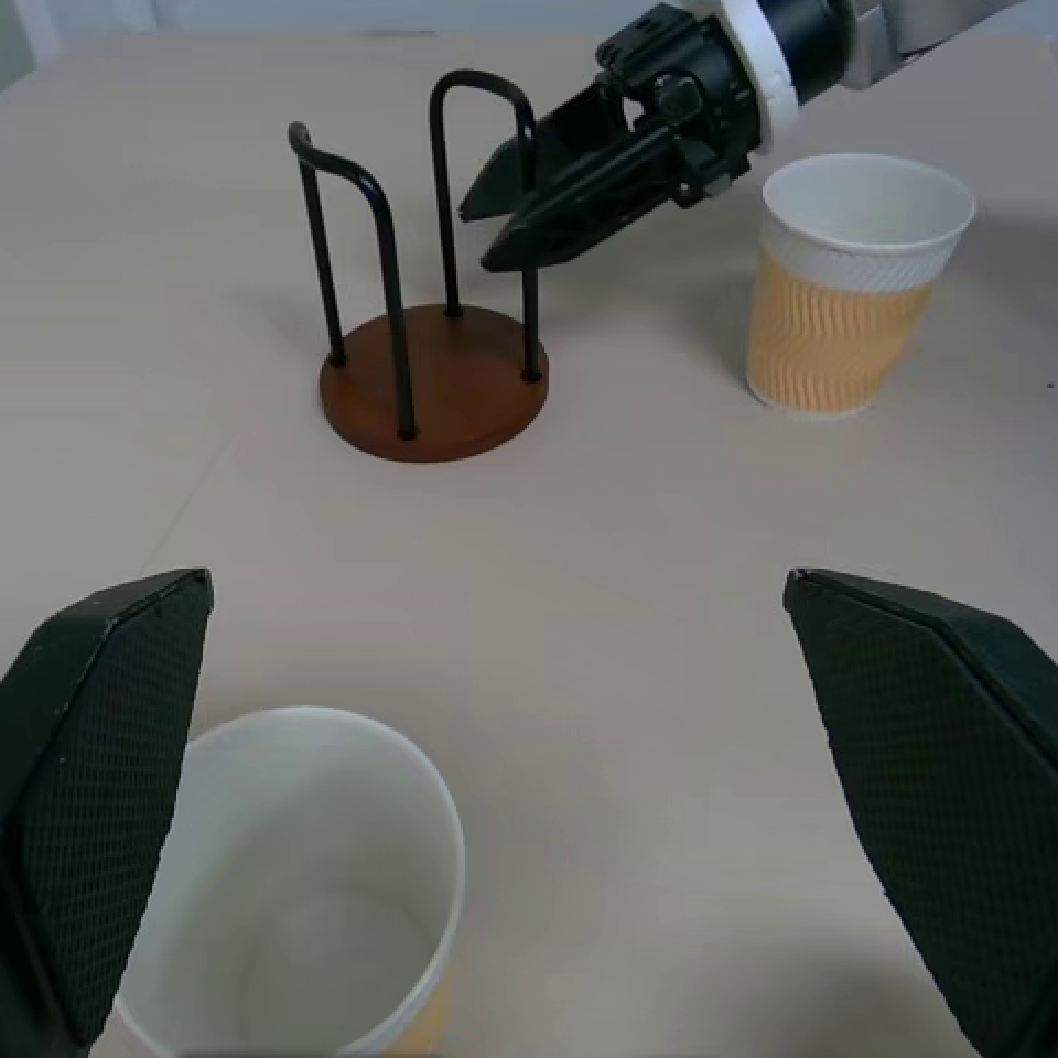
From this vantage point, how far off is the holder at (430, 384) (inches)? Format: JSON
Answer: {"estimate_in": 15.3}
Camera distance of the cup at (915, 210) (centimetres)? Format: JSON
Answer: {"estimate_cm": 31.7}
